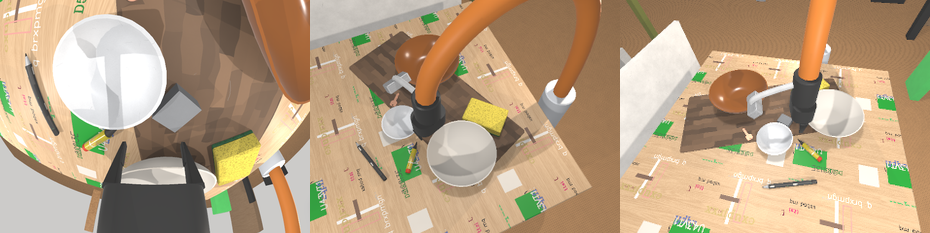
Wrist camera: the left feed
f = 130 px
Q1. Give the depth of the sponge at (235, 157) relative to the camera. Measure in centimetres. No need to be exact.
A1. 14 centimetres or so.

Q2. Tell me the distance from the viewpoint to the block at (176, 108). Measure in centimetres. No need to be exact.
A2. Roughly 12 centimetres.

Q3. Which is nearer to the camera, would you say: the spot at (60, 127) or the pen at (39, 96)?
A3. It's the pen at (39, 96).

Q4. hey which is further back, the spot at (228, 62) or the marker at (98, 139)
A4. I'd go with the marker at (98, 139).

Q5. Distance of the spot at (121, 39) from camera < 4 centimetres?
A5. no

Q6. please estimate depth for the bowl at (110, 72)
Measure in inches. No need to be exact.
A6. 4 inches or so.

